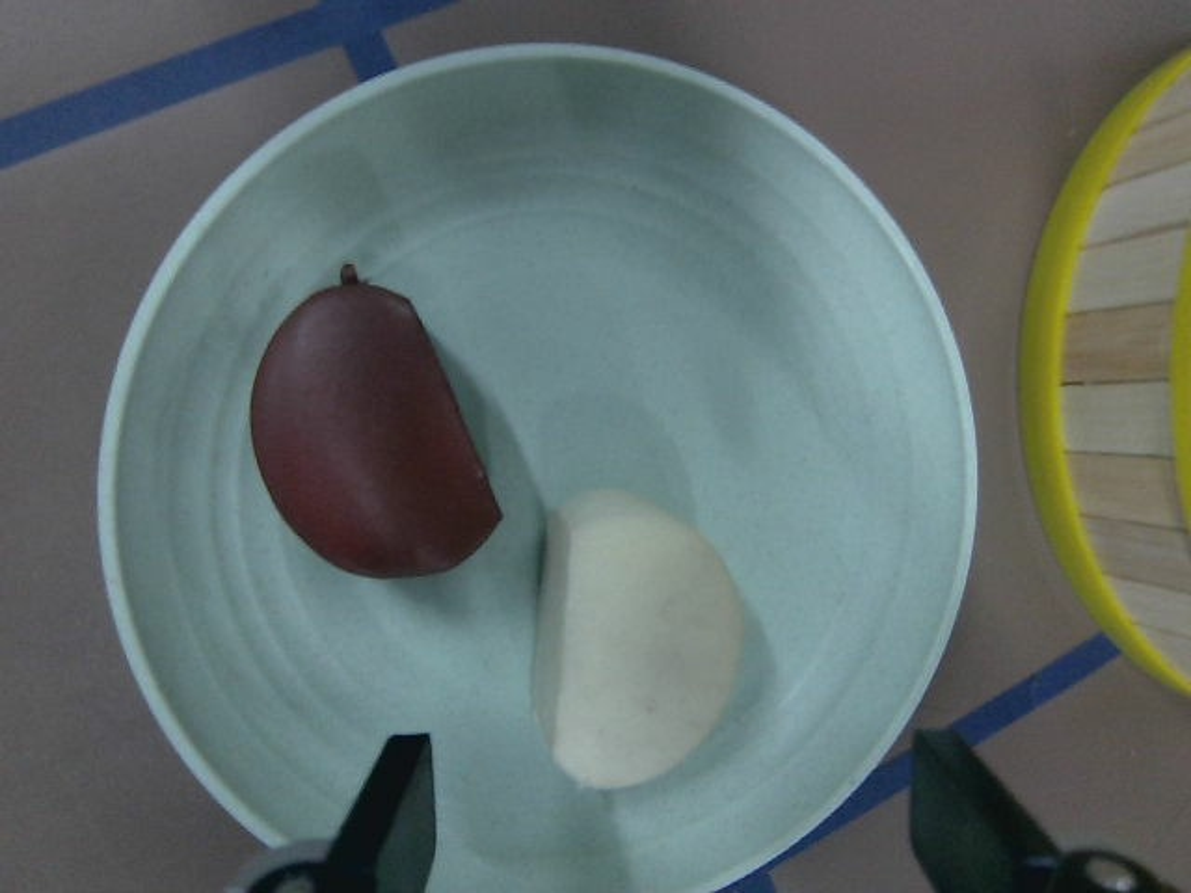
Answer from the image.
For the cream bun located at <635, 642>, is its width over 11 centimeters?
No
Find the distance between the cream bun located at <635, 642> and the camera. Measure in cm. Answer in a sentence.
The range from the camera to the cream bun located at <635, 642> is 18.3 centimeters.
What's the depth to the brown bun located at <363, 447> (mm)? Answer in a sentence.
The z-distance from the camera to the brown bun located at <363, 447> is 165 millimeters.
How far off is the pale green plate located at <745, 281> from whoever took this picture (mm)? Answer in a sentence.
The depth of the pale green plate located at <745, 281> is 218 millimeters.
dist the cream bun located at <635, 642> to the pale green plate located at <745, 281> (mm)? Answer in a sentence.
The segment joining the cream bun located at <635, 642> and the pale green plate located at <745, 281> has a length of 95 millimeters.
